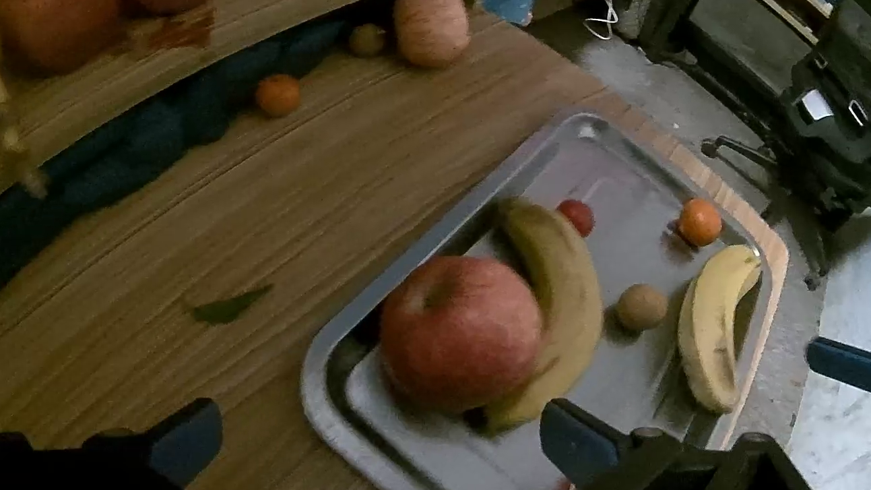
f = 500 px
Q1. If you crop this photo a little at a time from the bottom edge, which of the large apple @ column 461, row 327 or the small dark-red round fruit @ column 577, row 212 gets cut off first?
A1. the large apple

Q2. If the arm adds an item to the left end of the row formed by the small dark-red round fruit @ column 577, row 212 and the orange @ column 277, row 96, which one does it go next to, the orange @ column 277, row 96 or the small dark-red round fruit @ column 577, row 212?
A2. the orange

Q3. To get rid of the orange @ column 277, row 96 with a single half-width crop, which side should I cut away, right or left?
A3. left

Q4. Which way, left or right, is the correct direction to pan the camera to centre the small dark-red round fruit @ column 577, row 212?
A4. right

